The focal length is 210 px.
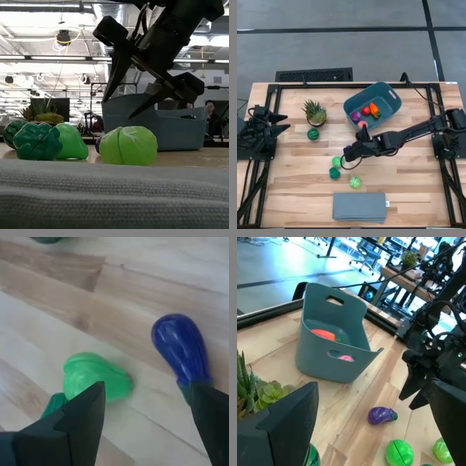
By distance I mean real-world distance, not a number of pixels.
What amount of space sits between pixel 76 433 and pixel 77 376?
112 mm

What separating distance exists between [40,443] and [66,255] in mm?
251

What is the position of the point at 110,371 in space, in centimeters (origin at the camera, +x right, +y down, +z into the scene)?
(-0.3, 1.7, 18.1)

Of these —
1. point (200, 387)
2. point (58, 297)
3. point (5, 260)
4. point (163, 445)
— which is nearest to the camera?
point (200, 387)

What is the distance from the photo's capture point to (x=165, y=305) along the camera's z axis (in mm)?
182

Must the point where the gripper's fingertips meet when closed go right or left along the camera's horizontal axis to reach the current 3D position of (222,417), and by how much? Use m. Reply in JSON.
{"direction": "right", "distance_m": 0.021}

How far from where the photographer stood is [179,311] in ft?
0.57

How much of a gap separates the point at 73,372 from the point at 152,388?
0.233 feet

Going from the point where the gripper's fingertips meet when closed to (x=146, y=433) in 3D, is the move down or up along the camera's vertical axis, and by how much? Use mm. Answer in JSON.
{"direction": "down", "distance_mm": 56}

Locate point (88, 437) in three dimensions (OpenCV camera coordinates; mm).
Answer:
(-9, 31, 75)

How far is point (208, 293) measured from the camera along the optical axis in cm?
16.3

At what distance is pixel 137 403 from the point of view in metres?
0.19

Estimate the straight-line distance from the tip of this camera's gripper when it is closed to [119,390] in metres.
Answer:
0.08

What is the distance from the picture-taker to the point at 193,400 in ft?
0.32

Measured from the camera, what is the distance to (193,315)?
16.9 centimetres

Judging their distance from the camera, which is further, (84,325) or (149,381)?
(84,325)

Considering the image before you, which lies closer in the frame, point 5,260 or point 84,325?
point 84,325

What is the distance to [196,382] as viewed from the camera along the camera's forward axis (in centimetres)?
9.8

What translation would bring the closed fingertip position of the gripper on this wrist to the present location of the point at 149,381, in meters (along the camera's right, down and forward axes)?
(0.015, 0.008, 0.079)

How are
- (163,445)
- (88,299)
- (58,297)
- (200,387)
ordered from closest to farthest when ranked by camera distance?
(200,387) → (163,445) → (88,299) → (58,297)

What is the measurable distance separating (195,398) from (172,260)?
13.5 centimetres

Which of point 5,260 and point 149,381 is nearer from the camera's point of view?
point 149,381

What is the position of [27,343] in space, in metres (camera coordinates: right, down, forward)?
(-0.116, -0.011, 0.284)

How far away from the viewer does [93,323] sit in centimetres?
22.5

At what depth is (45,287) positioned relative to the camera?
0.27 m

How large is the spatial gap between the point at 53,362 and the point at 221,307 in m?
0.19

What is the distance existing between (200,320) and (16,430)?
27.3 centimetres
